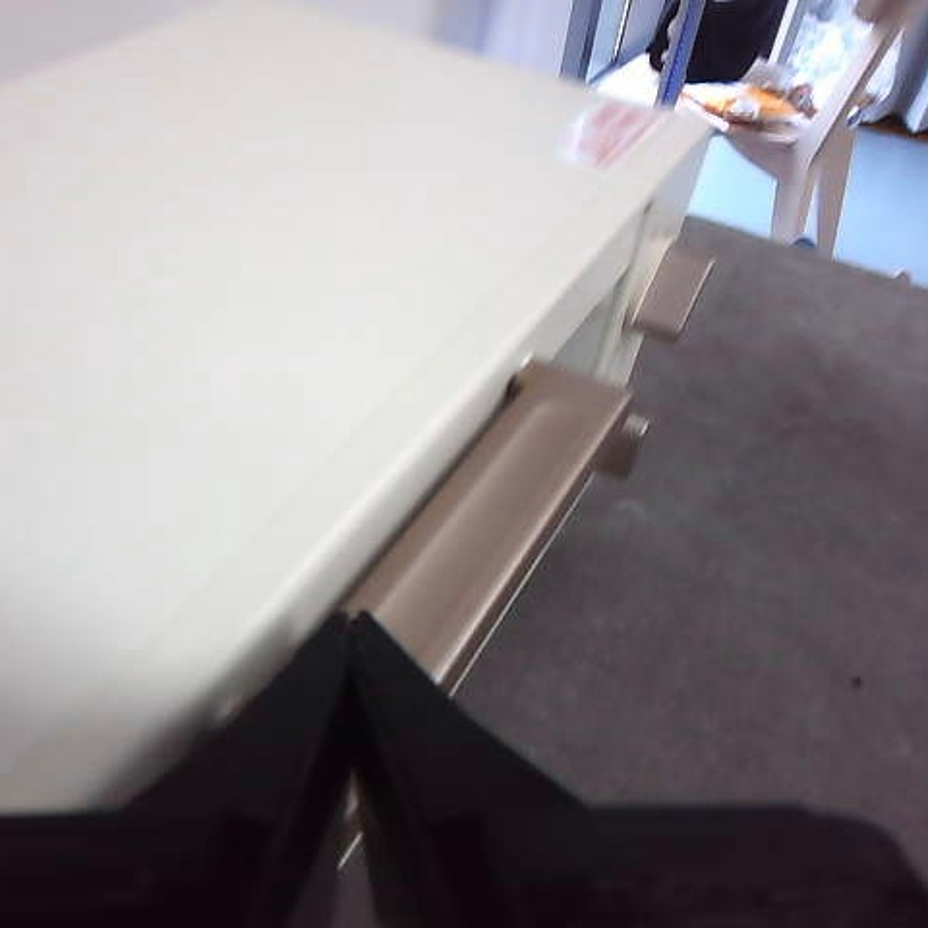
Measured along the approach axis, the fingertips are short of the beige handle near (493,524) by 59 mm.
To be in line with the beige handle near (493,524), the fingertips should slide 29 mm to the right.
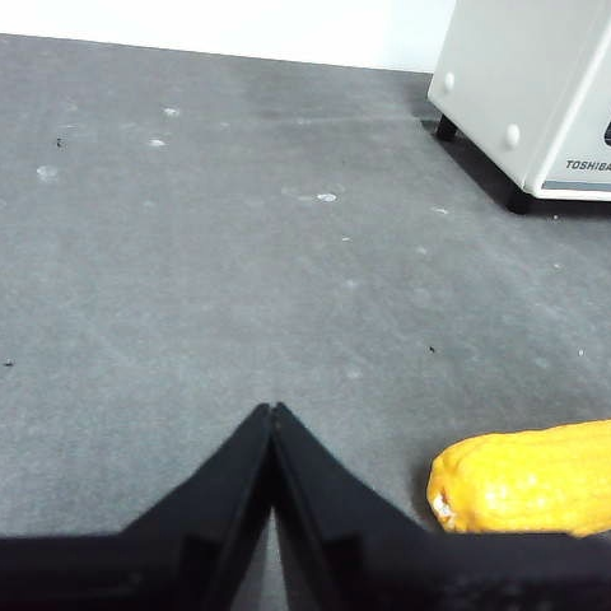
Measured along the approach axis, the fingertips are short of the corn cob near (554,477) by 71 mm.
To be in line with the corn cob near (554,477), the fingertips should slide 102 mm to the right.
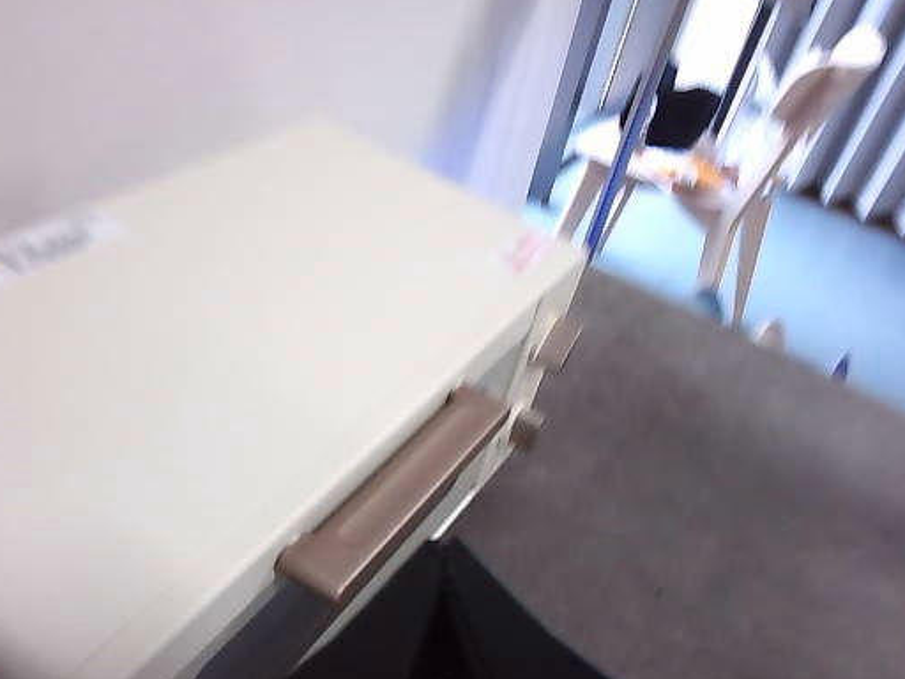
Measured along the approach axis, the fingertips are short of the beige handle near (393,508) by 173 mm.
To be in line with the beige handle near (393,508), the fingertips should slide 20 mm to the left.
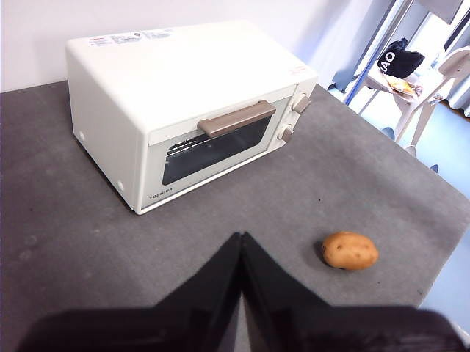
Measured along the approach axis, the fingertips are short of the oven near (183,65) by 414 mm.
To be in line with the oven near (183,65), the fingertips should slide 86 mm to the left.
